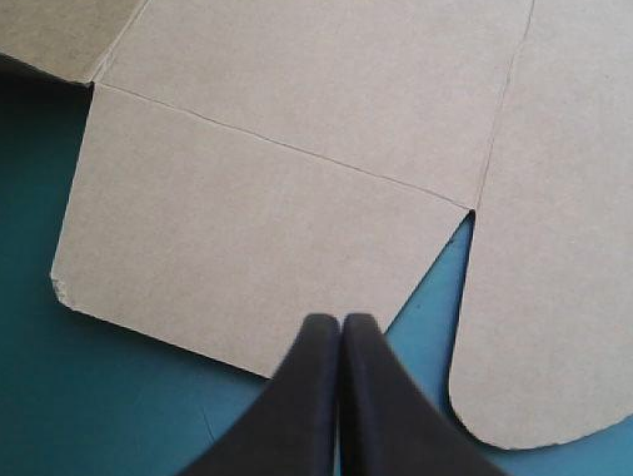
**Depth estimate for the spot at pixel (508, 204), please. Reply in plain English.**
The distance between the camera and the spot at pixel (508, 204) comes out to 26.7 cm.

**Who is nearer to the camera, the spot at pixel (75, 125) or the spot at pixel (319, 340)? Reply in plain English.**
Of the two, the spot at pixel (75, 125) and the spot at pixel (319, 340), the one nearest the camera is the spot at pixel (319, 340).

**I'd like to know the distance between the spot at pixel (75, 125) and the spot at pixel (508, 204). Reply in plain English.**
A string stretched from the spot at pixel (75, 125) to the spot at pixel (508, 204) would measure 19.6 cm.

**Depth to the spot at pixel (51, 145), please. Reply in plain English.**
In this image, the depth of the spot at pixel (51, 145) is roughly 27.7 cm.

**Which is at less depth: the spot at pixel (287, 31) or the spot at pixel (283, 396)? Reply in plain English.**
When the spot at pixel (287, 31) and the spot at pixel (283, 396) are compared by distance to the camera, the closer is the spot at pixel (283, 396).

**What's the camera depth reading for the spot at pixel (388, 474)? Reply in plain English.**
The distance from the camera to the spot at pixel (388, 474) is 7.1 cm.

